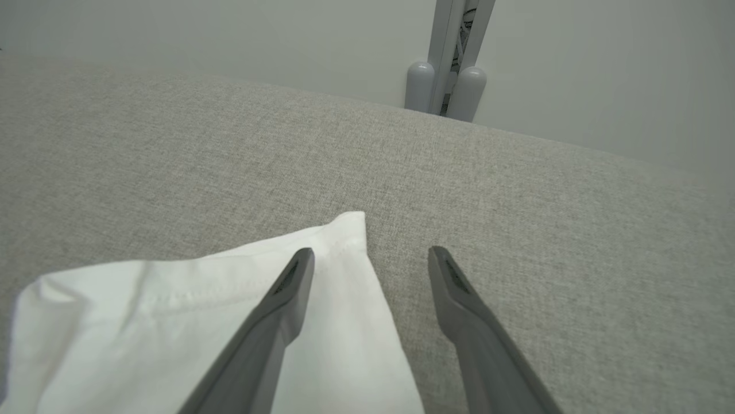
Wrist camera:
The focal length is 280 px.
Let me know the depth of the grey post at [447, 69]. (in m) 0.401
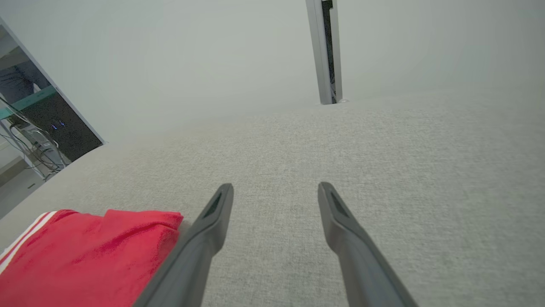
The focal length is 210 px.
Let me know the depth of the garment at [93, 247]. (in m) 0.166
